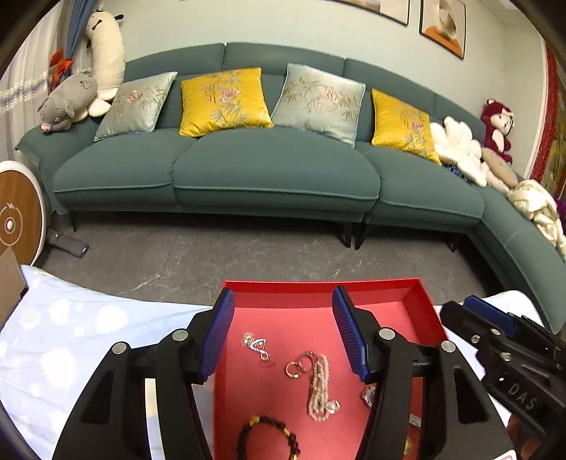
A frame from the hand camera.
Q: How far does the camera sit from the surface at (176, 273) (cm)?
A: About 72.7 centimetres
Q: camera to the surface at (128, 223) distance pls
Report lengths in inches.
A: About 35.1 inches
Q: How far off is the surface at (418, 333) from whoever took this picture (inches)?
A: About 8.7 inches
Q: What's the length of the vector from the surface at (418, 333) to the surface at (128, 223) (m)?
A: About 1.177 metres
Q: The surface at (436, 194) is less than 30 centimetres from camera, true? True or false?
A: False
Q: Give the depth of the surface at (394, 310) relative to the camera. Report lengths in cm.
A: About 25.6 centimetres
